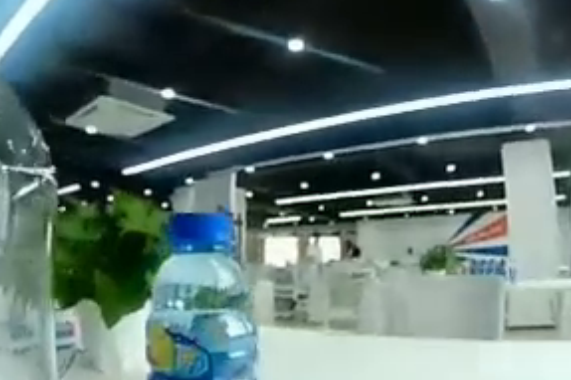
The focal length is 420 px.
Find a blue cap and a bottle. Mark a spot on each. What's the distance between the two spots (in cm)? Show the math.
Blue cap: pixel (191, 231), depth ≈ 24.4 cm
Bottle: pixel (201, 331), depth ≈ 22.4 cm
Difference in the image plane ≈ 5.5 cm
Depth difference = 24.4 - 22.4 = 2.0 cm
Distance = √(difference in the image plane² + depth difference²) = √(5.5² + 2.0²) = 5.9 cm
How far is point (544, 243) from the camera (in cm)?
420.6
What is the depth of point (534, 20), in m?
2.576
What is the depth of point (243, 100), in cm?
410.3
